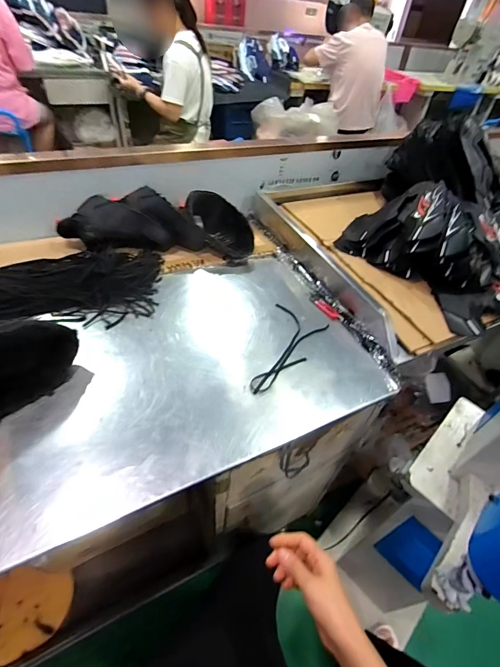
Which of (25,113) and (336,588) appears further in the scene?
(25,113)

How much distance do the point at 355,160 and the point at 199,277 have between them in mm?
672

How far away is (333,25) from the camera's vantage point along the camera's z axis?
6.875 feet

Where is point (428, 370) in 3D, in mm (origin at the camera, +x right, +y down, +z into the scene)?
(569, 121, 1081)

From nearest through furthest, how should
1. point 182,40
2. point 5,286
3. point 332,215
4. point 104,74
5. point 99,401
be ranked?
point 99,401, point 5,286, point 332,215, point 182,40, point 104,74

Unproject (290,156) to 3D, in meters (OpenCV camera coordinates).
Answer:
(0.116, -0.497, 0.999)

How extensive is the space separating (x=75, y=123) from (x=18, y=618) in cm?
220.8

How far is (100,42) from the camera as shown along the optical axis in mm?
1951

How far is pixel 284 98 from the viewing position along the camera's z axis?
2.01 meters

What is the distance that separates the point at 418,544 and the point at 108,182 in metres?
1.14

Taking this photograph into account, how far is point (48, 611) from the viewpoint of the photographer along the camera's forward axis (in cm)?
90.3

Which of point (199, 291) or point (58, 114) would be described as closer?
point (199, 291)

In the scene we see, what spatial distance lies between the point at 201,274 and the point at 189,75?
125.8cm

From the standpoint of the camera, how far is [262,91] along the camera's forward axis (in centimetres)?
200.4

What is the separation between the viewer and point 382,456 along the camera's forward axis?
1.19 m

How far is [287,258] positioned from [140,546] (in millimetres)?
913

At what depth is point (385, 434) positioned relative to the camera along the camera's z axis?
118.5cm

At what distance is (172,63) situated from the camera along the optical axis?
1.53 meters

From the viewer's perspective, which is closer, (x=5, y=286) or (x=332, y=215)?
(x=5, y=286)

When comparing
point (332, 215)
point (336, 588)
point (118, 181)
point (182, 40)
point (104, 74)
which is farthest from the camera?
point (104, 74)

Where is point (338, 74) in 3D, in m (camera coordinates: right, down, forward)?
(0.518, -1.494, 2.044)

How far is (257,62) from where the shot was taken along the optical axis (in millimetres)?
2259

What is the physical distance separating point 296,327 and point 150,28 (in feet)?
5.89
